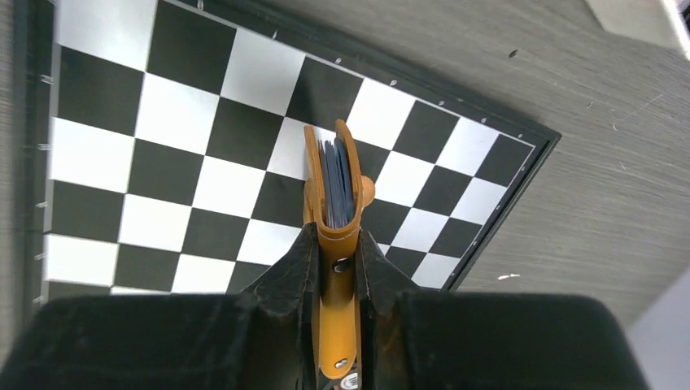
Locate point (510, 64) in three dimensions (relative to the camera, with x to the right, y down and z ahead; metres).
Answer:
(0.111, -0.090, 0.238)

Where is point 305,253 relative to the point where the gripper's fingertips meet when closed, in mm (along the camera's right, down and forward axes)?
(-10, 1, -40)

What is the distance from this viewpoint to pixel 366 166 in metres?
0.23

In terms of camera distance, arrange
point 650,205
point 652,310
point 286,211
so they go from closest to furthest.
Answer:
point 286,211
point 650,205
point 652,310

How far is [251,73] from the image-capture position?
182 mm

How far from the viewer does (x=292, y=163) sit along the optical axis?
213 mm

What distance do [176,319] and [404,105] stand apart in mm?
198

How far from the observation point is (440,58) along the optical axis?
22.4cm

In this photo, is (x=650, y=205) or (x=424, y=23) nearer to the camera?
(x=424, y=23)

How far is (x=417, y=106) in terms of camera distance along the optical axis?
214 mm

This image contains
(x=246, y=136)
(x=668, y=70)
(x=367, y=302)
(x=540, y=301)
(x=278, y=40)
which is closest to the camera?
(x=540, y=301)

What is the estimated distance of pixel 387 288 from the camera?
3.30 inches

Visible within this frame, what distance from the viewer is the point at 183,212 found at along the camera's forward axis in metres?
0.21

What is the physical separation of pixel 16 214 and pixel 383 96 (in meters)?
0.21

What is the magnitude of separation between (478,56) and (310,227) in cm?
16.9

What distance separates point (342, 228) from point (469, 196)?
0.17 m

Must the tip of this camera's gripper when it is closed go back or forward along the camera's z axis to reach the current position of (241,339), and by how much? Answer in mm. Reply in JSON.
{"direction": "back", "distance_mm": 112}

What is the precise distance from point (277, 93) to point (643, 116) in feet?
1.00

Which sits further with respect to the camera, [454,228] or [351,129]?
[454,228]

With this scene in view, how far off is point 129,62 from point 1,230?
0.13 m

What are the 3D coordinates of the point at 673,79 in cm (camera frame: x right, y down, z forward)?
(26.1, -9.4, 27.9)

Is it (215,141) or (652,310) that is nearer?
(215,141)

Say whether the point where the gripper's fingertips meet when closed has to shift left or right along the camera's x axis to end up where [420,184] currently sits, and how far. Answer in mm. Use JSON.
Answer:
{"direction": "right", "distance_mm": 54}

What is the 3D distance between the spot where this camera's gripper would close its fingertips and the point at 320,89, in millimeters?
89

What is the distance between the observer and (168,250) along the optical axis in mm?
223

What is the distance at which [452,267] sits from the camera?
0.979 ft

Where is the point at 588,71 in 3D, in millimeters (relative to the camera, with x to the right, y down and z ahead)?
(178, -92, 256)
